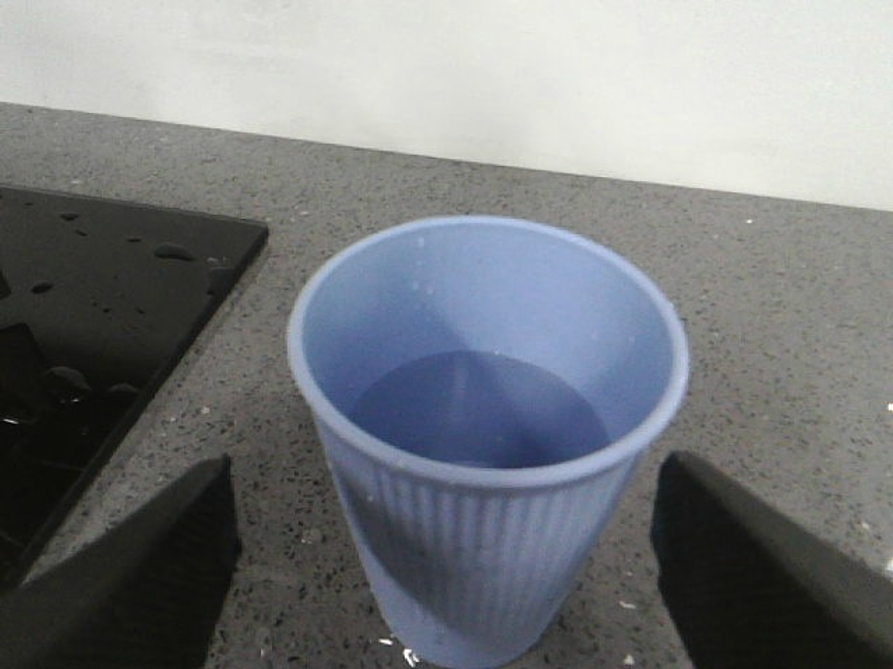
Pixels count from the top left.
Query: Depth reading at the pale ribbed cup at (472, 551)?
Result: 5.4 inches, roughly.
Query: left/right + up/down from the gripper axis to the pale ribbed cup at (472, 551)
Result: Adjust 0.1 inches to the right and 0.8 inches down.
